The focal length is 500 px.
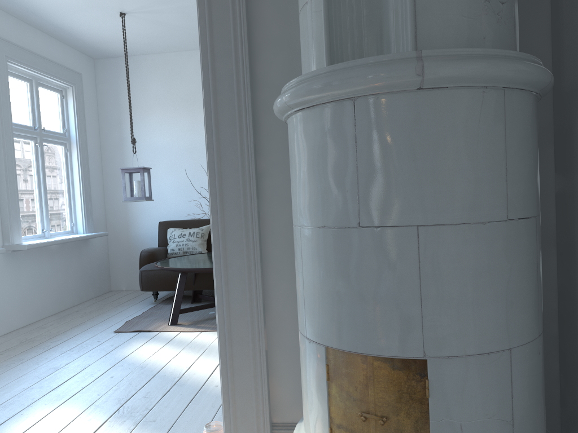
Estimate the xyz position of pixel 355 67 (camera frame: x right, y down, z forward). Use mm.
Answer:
(156, -373, 1178)

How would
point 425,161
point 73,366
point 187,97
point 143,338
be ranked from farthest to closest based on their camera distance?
1. point 187,97
2. point 143,338
3. point 73,366
4. point 425,161

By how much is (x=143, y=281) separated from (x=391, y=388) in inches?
168

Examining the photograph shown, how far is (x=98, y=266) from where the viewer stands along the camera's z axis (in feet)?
19.3

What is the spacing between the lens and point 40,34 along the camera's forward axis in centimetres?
495

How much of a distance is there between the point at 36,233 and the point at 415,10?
15.2 ft

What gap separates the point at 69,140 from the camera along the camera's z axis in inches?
214

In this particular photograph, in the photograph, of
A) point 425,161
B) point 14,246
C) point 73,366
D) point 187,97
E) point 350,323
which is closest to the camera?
point 425,161

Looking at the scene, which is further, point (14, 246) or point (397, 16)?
point (14, 246)

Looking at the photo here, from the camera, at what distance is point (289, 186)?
183cm

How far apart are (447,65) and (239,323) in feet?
3.78

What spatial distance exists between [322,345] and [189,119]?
5006 mm

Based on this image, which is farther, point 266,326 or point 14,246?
point 14,246

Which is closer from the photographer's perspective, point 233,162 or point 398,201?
point 398,201

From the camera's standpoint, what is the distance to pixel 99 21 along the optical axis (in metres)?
4.80

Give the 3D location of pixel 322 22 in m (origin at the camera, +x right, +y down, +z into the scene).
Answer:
(0.09, -0.54, 1.33)

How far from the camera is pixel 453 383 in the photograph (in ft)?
3.88

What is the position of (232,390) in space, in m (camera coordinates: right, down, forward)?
(-0.21, 0.61, 1.85)

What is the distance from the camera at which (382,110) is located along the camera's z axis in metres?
1.17

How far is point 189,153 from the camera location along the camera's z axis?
594cm

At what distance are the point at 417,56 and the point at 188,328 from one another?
3383 mm

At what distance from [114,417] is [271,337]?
1.10 metres

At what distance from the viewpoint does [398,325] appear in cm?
119
